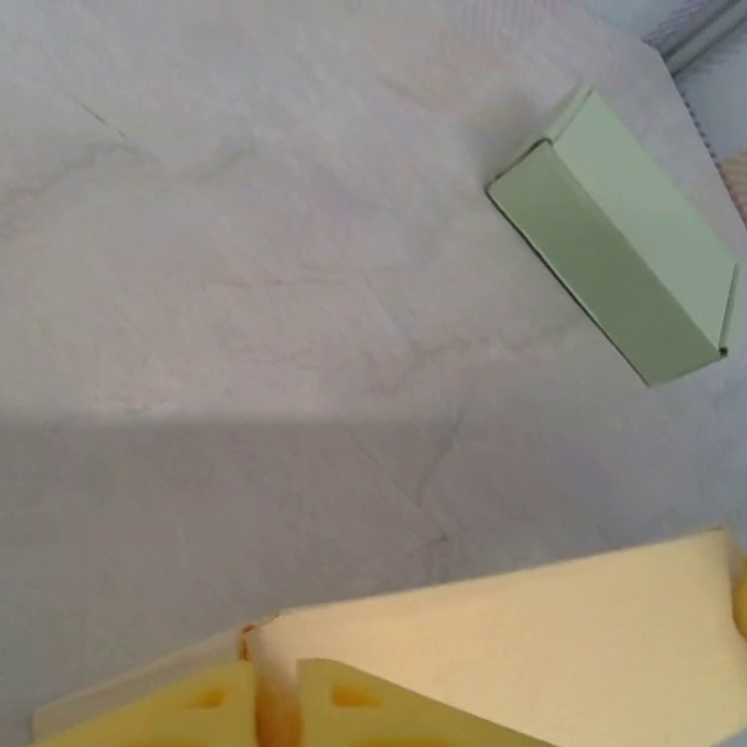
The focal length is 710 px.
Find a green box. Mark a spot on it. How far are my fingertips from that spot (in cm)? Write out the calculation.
Where the fingertips would meet: at (277, 700), depth: about 9.3 cm
Green box: at (618, 234), depth: about 35.8 cm
Forward = object depth - fingertip depth = 35.8 - 9.3 = 26.5 cm
Right of the fingertips: about 17.7 cm
Down from the fingertips: about -13.7 cm
Total distance = sqrt(forward^2 + right^2 + down^2) = sqrt(26.5^2 + 17.7^2 + (-13.7)^2) = 34.7 cm
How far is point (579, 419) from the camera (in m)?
0.347
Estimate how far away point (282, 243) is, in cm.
28.0
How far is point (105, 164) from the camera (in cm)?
24.6
